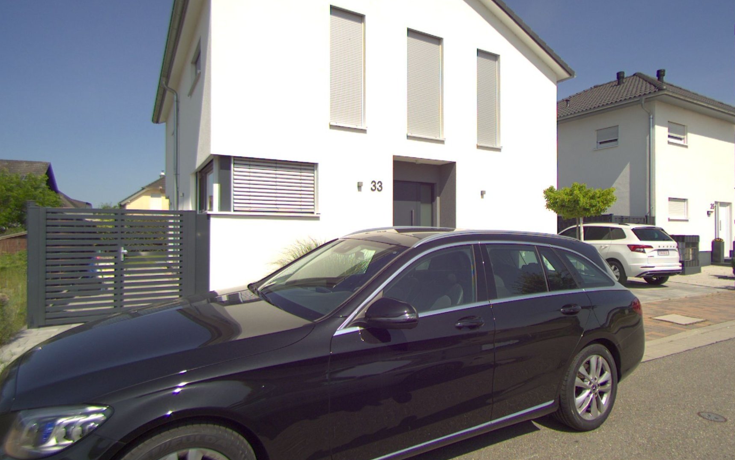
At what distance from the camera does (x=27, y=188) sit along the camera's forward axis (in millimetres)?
31103

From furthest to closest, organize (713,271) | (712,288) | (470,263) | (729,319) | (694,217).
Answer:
(694,217), (713,271), (712,288), (729,319), (470,263)

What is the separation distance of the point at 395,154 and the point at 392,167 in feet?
1.43

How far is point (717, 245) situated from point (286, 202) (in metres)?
17.3

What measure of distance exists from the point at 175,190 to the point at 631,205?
15.2m

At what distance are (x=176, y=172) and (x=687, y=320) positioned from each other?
475 inches

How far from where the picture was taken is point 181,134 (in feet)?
35.1

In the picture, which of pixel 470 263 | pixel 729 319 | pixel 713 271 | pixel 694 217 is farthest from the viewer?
pixel 694 217

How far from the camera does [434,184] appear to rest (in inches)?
404

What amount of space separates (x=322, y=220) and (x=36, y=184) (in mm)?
35839

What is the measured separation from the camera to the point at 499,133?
34.5 ft

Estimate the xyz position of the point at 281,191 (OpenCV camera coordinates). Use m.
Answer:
(-1.60, -0.69, 7.89)

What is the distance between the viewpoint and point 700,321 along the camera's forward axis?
21.6 ft

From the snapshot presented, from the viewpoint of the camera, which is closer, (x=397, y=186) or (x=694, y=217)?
(x=397, y=186)

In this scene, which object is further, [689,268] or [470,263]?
[689,268]

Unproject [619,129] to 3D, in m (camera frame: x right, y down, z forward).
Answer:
(9.38, -3.60, 15.40)

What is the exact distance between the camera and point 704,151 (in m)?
16.3

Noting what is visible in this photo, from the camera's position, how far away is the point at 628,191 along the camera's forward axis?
1512 cm

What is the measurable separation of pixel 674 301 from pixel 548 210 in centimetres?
385

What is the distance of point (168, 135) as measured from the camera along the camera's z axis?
14274 millimetres

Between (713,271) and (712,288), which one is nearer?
(712,288)

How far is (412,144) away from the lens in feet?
30.1

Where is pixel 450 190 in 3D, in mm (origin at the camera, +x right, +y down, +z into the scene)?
(1958, -876, 9839)
